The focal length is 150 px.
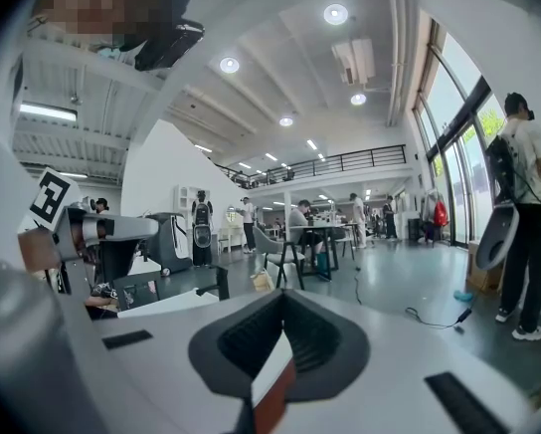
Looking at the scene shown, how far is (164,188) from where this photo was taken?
330.5 cm

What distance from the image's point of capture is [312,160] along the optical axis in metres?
6.172

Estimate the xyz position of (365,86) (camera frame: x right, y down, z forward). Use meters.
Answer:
(2.988, -4.312, 3.390)

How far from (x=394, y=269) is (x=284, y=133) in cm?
702.1

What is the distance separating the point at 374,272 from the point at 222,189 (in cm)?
456.6

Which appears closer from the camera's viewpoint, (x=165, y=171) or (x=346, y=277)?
(x=346, y=277)

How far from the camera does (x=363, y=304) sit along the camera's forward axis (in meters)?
1.169

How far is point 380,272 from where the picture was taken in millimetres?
1828

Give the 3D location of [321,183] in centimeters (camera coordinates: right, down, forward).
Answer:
(202.1, -132.9, 568.5)

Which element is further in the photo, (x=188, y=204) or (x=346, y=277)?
(x=188, y=204)

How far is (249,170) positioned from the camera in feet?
30.096

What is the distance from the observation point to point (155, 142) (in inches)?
120.60

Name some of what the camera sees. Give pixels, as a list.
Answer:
- cable [435, 325]
- backpack [502, 166]

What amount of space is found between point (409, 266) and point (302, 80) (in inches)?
253.48

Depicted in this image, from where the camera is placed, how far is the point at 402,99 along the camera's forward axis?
299.2cm

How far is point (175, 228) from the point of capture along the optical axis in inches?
95.38

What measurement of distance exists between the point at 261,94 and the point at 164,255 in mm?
6463

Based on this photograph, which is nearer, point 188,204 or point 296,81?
point 188,204
